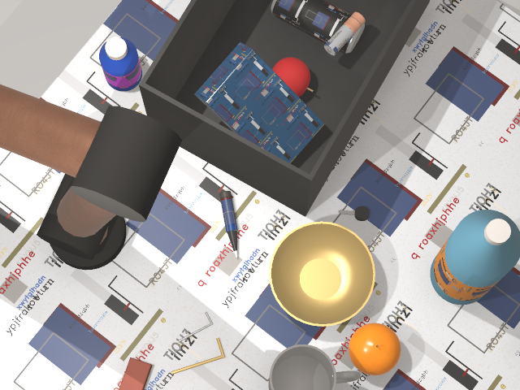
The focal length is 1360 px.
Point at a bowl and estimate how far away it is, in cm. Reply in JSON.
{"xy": [322, 274], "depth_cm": 194.6}
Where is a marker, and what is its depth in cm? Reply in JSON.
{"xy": [229, 218], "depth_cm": 195.1}
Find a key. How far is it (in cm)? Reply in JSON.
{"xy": [357, 213], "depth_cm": 196.7}
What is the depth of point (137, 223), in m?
1.966
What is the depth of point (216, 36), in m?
2.028
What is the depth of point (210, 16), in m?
1.943
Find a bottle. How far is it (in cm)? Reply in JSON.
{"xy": [475, 257], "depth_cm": 169.4}
